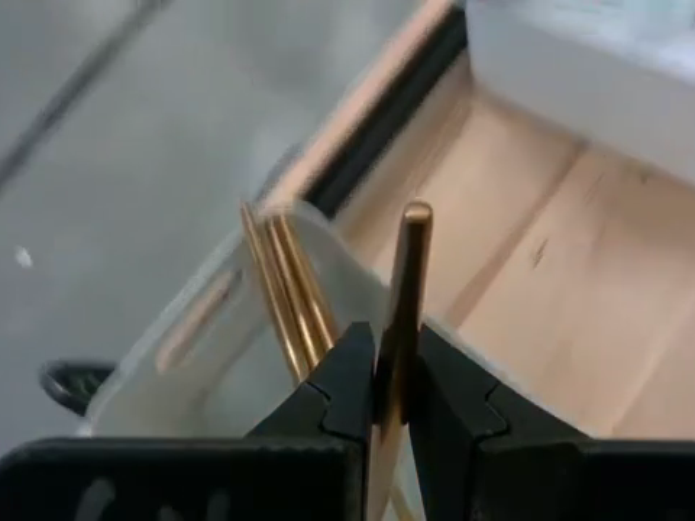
1. Distance of the spot at pixel (x=592, y=143) from the lens, in m? A rough figure will do. Leave out the unit.
0.26
2. Is it the case that the spot at pixel (x=133, y=319) is closer to the camera than the spot at pixel (x=504, y=264)?
no
3. whether the spot at pixel (x=491, y=235) is farther from the viewer than the spot at pixel (x=158, y=157)
no
